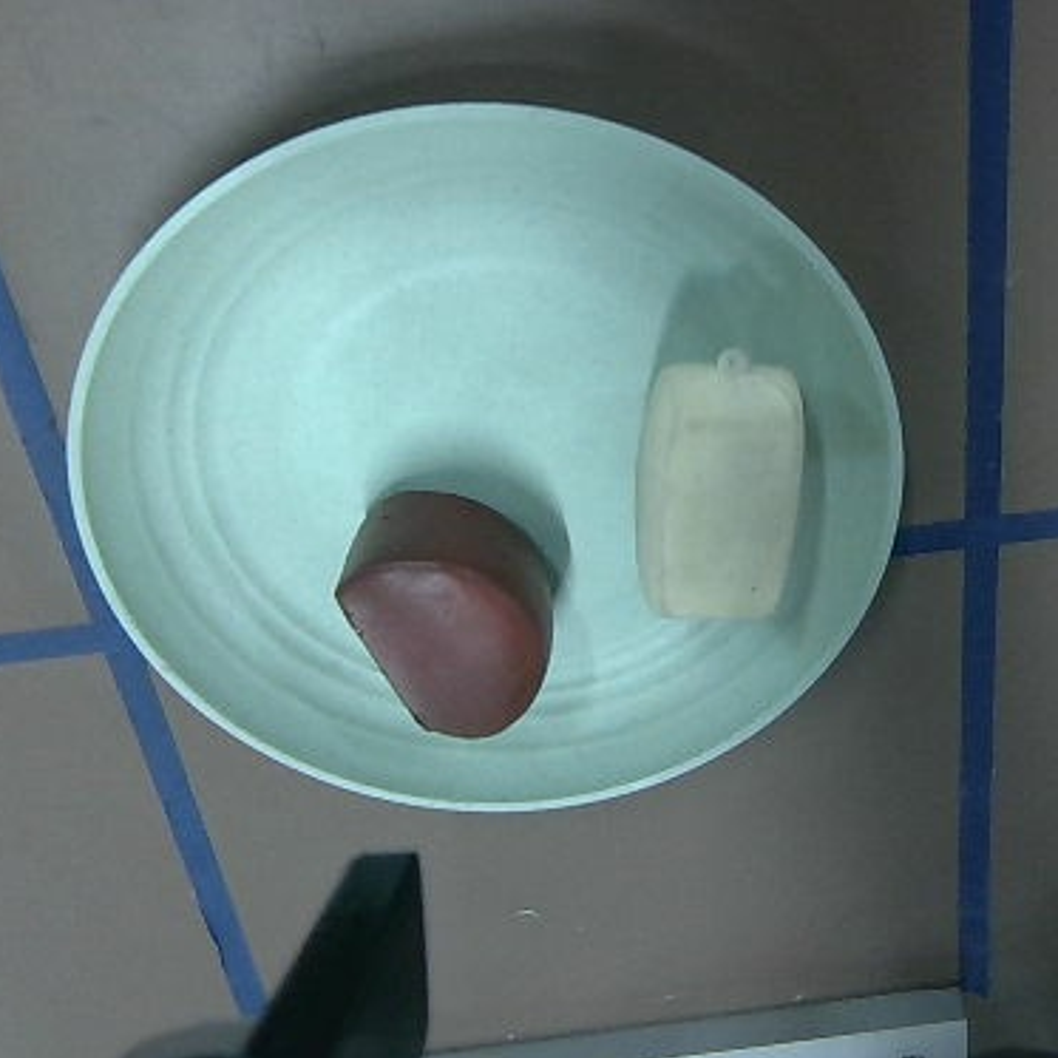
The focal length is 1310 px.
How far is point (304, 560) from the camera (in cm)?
34.6
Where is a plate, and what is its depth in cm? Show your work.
Location: (443, 299)
Edge pixels: (72, 458), (900, 458)
Size in the image = 900 - 72 = 828 px
Real size: about 19.5 cm
Distance from the camera = focal length * real size / size in the image = 1310 * 19.5 / 828 = 30.9 cm
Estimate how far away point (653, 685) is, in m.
0.370
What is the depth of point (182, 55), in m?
0.288
